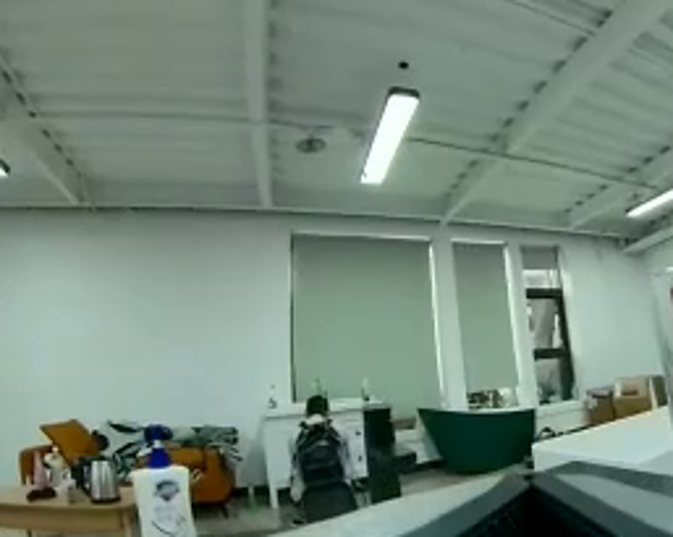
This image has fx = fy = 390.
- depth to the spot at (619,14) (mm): 1637
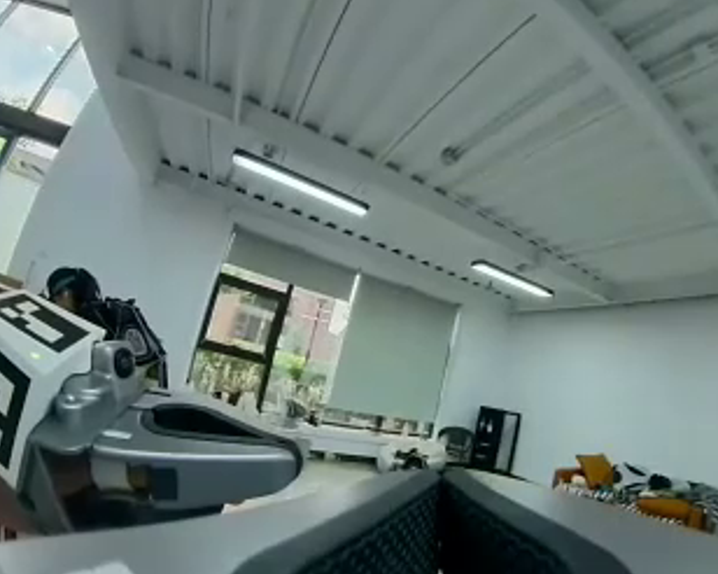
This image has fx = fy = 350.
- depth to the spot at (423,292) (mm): 5269
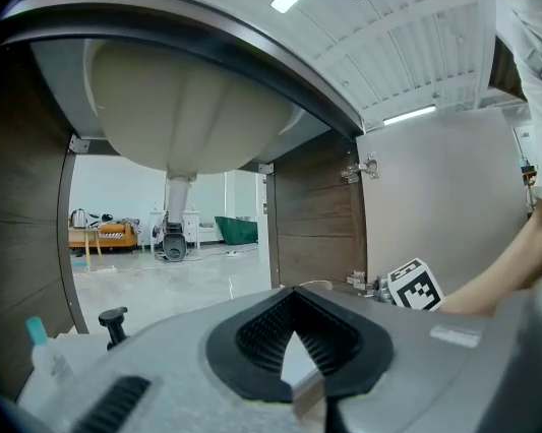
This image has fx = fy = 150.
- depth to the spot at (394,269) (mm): 270
